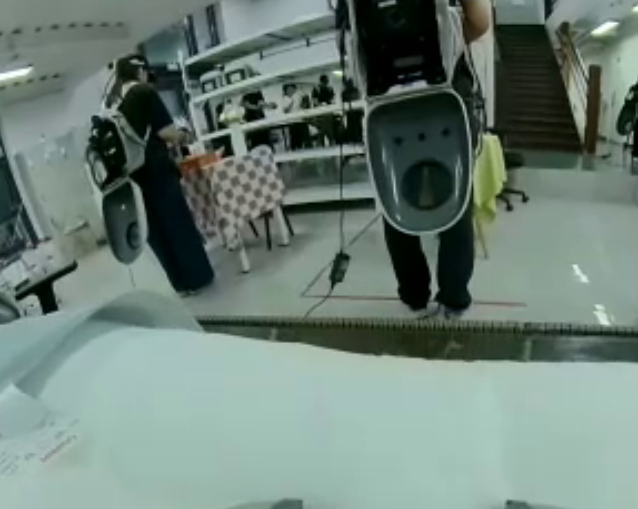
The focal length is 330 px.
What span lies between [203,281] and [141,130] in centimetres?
104.0

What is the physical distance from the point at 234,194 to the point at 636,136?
4.964m

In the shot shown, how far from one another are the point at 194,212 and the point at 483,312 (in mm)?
2010

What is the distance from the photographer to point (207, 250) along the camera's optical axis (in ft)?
10.760

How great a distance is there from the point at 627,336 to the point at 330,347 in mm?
310

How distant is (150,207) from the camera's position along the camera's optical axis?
6.884ft

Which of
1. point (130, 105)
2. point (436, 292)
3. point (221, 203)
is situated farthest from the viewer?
point (221, 203)

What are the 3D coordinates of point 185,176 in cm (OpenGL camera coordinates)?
(-91.1, 54.5, -236.6)

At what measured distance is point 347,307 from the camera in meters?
1.725

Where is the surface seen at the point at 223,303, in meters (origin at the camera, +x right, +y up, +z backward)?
(-0.609, -0.293, -2.147)

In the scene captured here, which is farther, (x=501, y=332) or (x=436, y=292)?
(x=436, y=292)

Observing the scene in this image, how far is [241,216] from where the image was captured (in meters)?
2.420

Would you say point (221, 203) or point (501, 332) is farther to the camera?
point (221, 203)

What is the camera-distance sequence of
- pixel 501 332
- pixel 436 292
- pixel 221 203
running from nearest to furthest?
1. pixel 501 332
2. pixel 436 292
3. pixel 221 203

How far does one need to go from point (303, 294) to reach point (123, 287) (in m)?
1.901

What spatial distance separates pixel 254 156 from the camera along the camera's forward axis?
2.514m

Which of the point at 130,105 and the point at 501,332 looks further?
the point at 130,105

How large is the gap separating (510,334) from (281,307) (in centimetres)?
168.6

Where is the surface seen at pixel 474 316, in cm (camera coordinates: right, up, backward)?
(69.9, -26.5, -139.4)

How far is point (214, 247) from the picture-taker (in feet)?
10.825

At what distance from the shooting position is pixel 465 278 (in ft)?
4.296

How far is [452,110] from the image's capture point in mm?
1002

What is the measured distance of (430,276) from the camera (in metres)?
1.468
